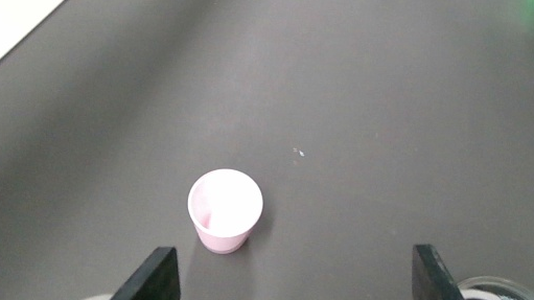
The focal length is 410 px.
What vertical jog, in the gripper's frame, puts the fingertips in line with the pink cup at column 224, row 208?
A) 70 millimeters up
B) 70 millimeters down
B
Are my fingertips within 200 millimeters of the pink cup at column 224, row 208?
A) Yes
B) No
B
